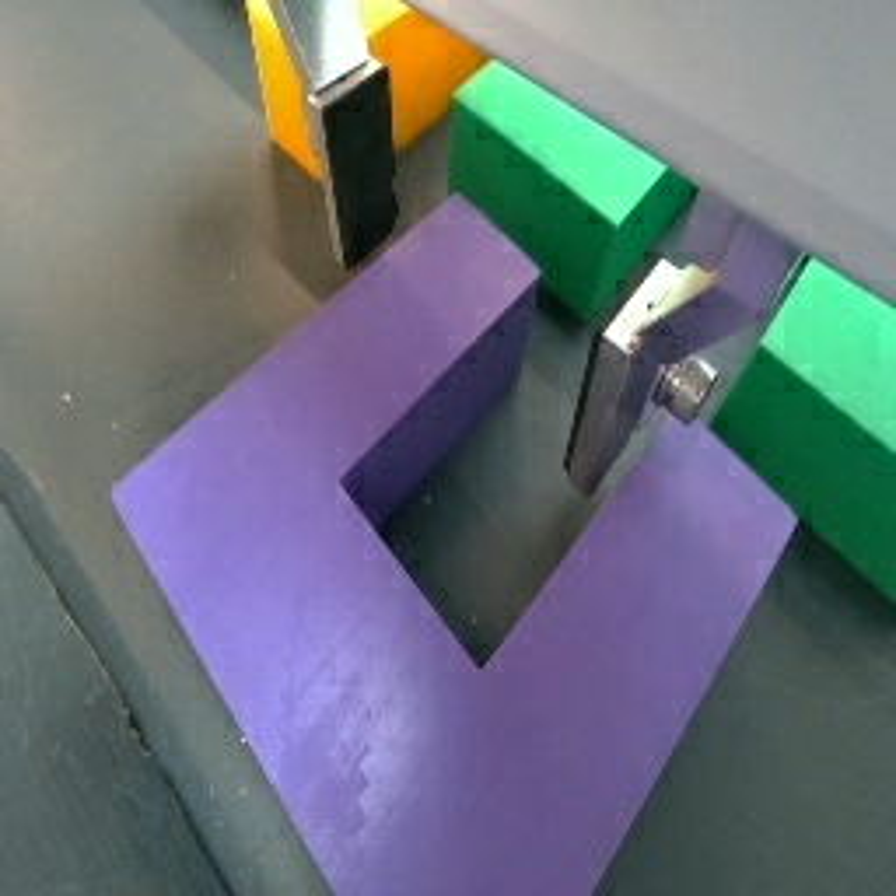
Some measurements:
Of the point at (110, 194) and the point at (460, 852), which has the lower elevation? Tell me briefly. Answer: The point at (110, 194) is lower.
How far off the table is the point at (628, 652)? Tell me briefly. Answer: Its height is 29 mm.
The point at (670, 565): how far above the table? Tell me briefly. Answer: It's 29 mm up.
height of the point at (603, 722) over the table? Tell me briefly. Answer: It's 29 mm up.
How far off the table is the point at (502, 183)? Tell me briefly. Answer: It's 18 mm up.
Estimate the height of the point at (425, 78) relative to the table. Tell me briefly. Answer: Its height is 16 mm.
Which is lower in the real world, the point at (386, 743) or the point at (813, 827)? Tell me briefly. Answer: The point at (813, 827) is lower.
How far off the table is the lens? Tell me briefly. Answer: It's 128 mm up.
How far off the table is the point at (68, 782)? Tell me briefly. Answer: It's 17 mm up.
